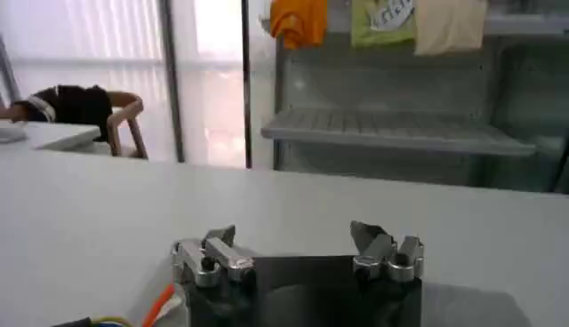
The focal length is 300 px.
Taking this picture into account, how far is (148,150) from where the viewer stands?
1986mm

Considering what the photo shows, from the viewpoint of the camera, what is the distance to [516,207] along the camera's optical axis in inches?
16.87

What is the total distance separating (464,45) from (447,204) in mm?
672

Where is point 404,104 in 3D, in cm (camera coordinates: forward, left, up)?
(131.3, -52.4, 28.9)

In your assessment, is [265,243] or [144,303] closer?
[144,303]

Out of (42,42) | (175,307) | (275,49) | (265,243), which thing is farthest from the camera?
(42,42)

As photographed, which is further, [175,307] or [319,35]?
[319,35]

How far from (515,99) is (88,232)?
4.553ft

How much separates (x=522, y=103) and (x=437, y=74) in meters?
0.326

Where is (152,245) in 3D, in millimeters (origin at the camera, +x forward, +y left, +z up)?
(328, 152, -86)

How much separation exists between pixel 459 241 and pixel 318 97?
1113mm

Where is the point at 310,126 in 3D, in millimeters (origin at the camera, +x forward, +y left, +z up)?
(1107, -86, 159)

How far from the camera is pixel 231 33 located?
5.143 feet

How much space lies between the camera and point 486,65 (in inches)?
46.95

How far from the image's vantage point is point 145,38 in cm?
171.0

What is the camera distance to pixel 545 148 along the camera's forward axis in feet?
2.966

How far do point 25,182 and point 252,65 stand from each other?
3.625ft

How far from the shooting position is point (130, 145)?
1880mm

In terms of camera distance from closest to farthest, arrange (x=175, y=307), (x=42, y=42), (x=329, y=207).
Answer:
(x=175, y=307)
(x=329, y=207)
(x=42, y=42)

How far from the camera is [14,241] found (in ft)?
1.086

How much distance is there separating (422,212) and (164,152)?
6.096 ft

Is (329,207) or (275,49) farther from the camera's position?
(275,49)

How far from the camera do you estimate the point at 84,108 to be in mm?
1594
